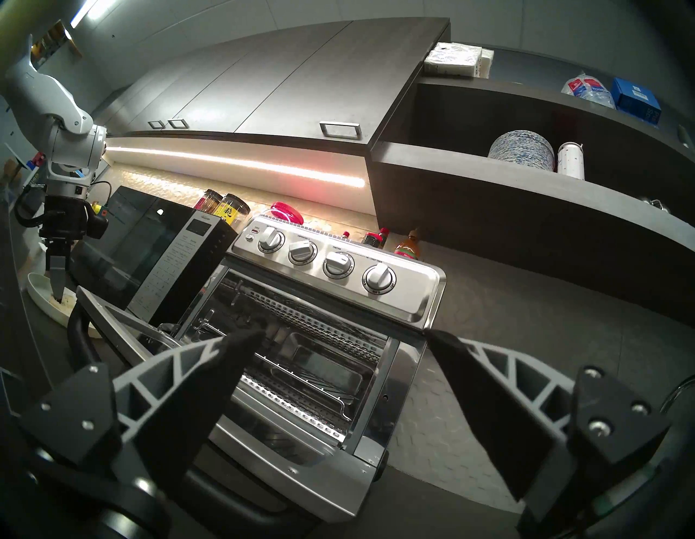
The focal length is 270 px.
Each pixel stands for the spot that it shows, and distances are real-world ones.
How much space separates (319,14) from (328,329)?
2.309m

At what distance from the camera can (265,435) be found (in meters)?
0.320

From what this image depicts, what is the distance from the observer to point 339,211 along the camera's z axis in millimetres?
958

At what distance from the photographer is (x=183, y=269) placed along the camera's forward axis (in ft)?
1.562

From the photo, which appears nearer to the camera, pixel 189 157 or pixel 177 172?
pixel 189 157

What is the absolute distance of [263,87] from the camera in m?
0.895

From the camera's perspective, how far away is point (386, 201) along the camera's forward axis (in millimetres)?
745

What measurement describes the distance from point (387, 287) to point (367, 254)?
0.070 meters

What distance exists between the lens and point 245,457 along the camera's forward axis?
0.159 metres

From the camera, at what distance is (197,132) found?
2.850 ft

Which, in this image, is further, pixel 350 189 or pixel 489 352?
pixel 350 189

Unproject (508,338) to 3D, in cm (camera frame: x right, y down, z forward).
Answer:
(42.7, 19.7, 64.5)

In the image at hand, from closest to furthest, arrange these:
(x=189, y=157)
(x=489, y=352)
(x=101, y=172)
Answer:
1. (x=489, y=352)
2. (x=189, y=157)
3. (x=101, y=172)

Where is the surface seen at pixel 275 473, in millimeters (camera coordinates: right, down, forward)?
(-45, 137, 152)

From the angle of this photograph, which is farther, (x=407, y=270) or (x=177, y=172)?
(x=177, y=172)

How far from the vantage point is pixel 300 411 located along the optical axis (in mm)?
403

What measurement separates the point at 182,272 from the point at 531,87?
1019mm

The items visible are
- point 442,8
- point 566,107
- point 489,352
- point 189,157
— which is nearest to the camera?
point 489,352

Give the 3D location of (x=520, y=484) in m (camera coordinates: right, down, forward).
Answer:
(0.049, 0.062, 0.058)

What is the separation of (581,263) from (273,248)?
0.735 metres

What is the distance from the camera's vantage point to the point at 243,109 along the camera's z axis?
2.763ft

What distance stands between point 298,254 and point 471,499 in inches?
26.09

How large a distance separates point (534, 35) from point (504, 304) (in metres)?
1.695
